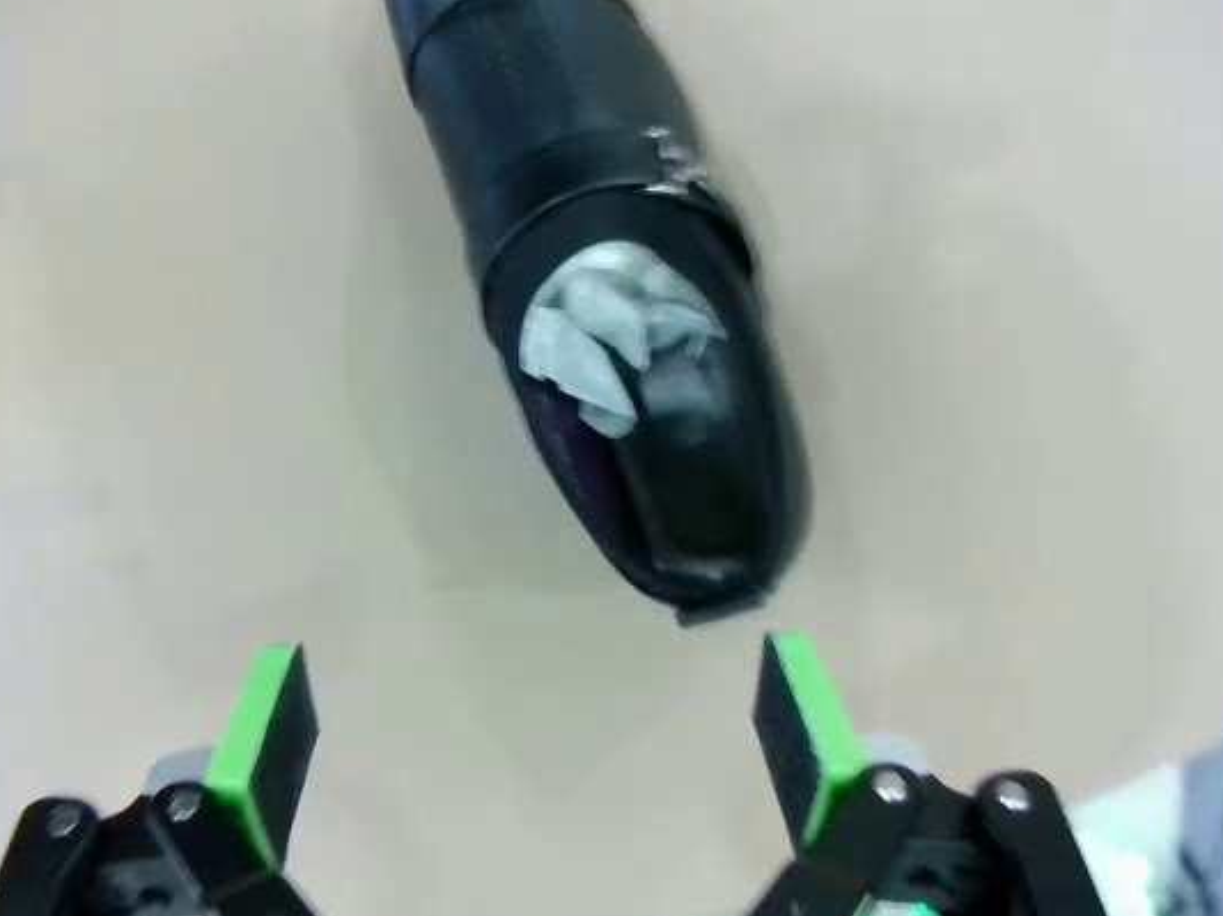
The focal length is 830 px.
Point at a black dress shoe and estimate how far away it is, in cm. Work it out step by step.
Position in the image: (556, 113)
Edge pixels: (476, 280), (724, 198)
Size in the image = √((724 - 476)² + (280 - 198)²) = 261 px
Real size ≈ 7.3 cm
Depth = focal length × real size / size in the image = 830 × 7.3 / 261 = 23.2 cm
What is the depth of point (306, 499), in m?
0.345
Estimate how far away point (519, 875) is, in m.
0.358
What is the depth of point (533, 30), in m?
0.241
